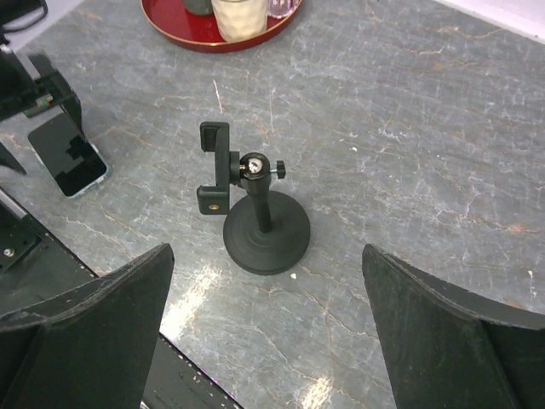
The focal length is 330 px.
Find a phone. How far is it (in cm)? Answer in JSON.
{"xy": [69, 157], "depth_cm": 48.7}
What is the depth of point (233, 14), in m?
0.50
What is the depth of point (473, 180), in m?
0.45
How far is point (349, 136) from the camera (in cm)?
48.8
